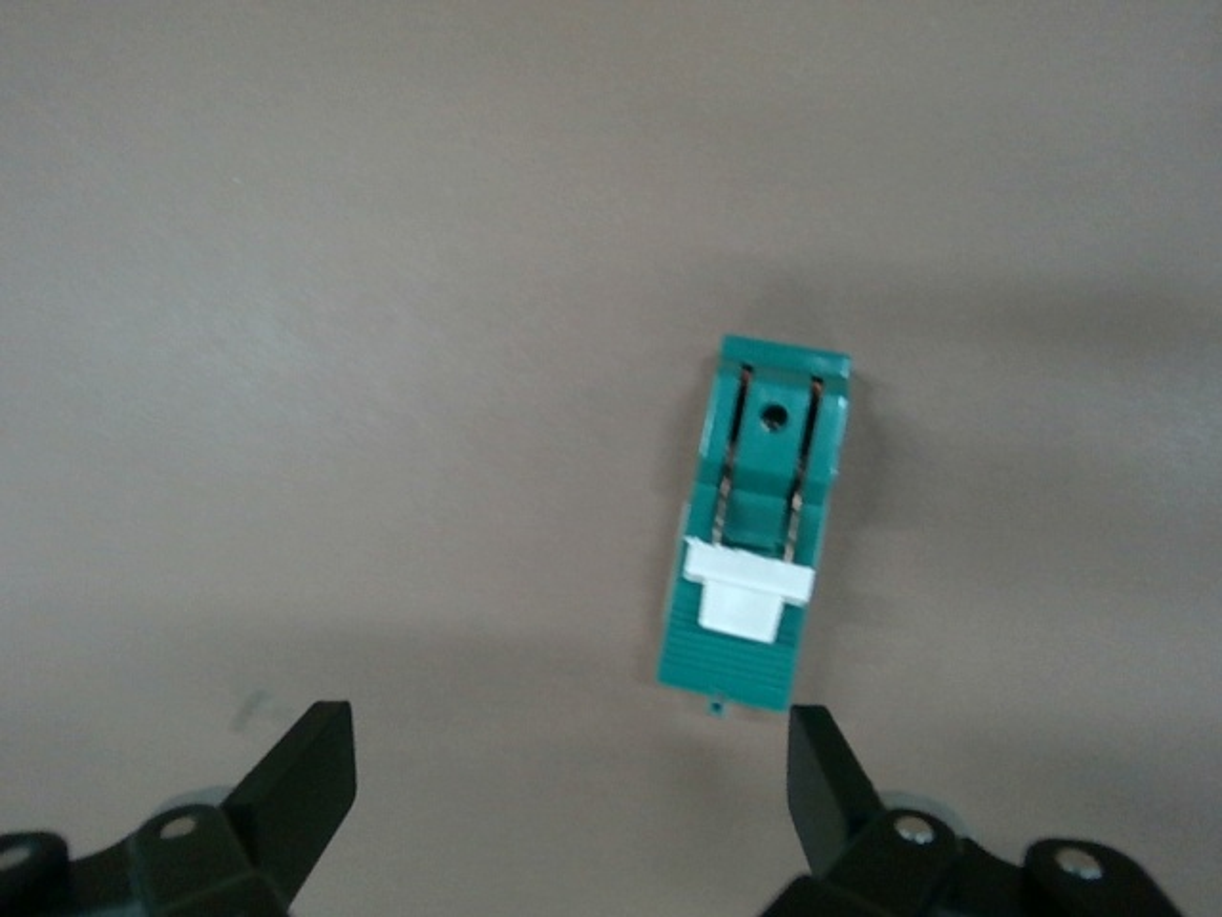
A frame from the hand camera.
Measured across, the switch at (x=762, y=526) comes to 44 mm.
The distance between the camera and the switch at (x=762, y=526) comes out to 229 mm.
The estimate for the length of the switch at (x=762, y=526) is 123 mm.
